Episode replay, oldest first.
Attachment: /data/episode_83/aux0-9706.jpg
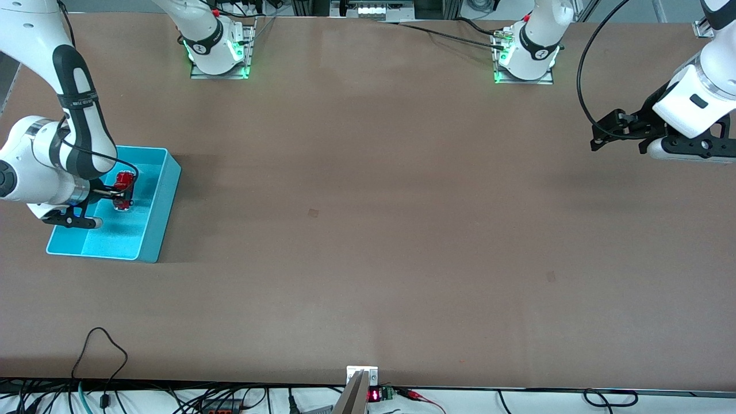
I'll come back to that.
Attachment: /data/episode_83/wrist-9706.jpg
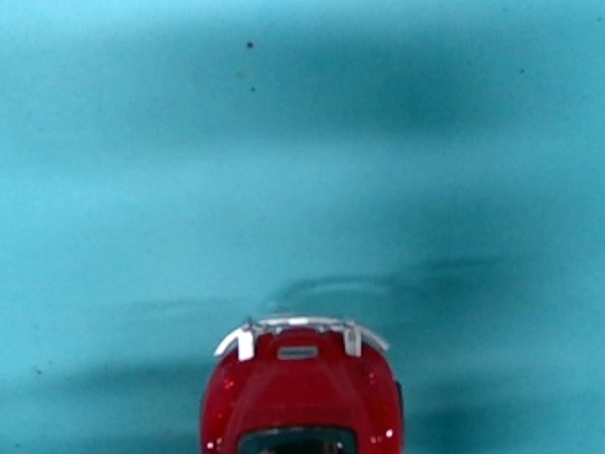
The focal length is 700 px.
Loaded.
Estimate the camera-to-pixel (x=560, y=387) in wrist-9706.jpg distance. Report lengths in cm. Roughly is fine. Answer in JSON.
{"answer_cm": 21}
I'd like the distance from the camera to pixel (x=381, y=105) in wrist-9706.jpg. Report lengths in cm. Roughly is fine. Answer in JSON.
{"answer_cm": 18}
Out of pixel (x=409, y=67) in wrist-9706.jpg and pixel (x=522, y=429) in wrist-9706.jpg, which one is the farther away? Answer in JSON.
{"answer": "pixel (x=522, y=429) in wrist-9706.jpg"}
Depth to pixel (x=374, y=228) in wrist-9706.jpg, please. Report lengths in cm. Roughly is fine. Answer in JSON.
{"answer_cm": 19}
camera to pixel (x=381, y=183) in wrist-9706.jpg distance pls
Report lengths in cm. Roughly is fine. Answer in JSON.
{"answer_cm": 19}
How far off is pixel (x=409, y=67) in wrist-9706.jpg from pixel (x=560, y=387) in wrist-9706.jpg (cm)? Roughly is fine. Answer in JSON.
{"answer_cm": 11}
